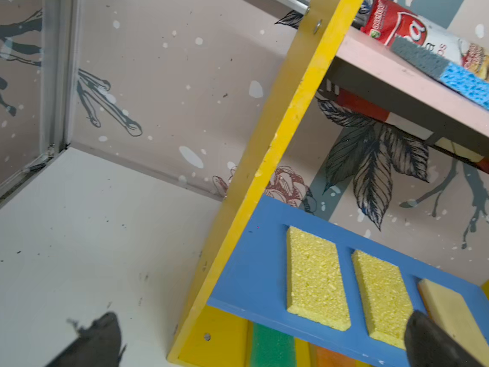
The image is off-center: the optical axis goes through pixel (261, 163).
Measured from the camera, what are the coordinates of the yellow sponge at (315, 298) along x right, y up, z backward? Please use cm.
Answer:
(6.4, -15.3, -33.9)
